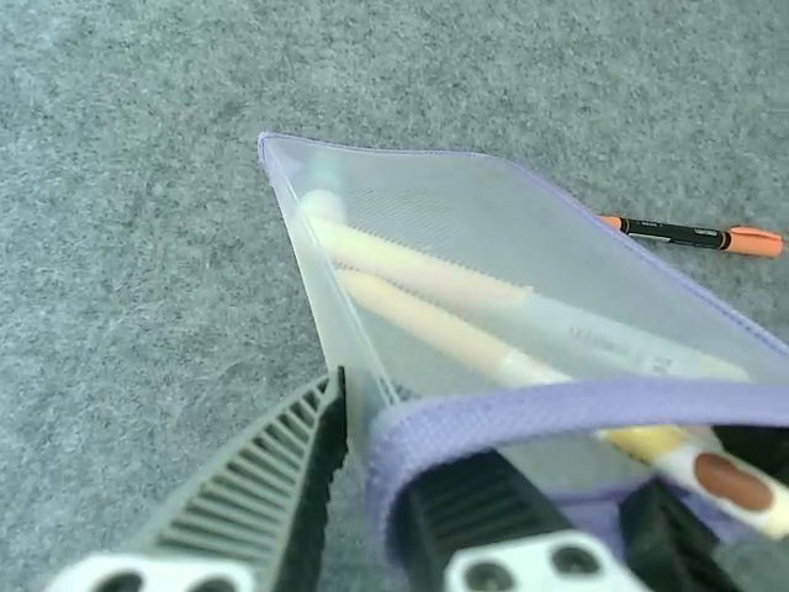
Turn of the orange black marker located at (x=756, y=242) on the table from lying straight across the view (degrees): 5°
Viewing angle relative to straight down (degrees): 17°
